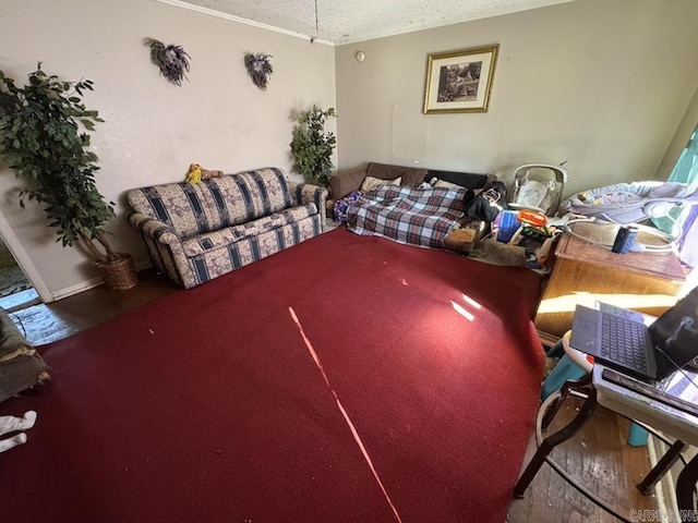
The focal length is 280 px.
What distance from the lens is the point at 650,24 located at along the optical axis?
7.42ft

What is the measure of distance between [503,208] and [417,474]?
2698 mm

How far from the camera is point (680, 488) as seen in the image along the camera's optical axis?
2.63ft

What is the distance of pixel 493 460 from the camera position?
123 cm

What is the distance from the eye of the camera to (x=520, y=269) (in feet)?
8.61

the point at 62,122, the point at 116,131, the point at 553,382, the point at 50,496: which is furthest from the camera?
the point at 116,131

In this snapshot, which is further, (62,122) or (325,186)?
(325,186)

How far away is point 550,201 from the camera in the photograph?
285 centimetres

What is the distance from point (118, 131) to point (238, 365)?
2.29 meters

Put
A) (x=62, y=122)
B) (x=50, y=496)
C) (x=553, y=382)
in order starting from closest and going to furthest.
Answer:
1. (x=50, y=496)
2. (x=553, y=382)
3. (x=62, y=122)

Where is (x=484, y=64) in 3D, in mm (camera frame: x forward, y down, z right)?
(3008, -2099, 1448)

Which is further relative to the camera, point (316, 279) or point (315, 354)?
point (316, 279)

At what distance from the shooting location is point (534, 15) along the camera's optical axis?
8.70 ft

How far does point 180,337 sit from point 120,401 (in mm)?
480

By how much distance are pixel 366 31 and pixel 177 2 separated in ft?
6.51

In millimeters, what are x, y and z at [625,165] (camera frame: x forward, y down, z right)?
(2625, -898, 2572)

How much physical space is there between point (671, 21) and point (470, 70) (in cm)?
150

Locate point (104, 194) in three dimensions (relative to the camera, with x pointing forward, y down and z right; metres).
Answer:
(2.47, -0.59, -2.14)

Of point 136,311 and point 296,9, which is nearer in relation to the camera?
point 136,311

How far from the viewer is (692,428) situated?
68cm

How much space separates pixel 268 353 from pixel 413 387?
899 mm

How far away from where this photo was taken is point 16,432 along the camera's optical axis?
1.35 m

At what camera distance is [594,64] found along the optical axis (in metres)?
2.54
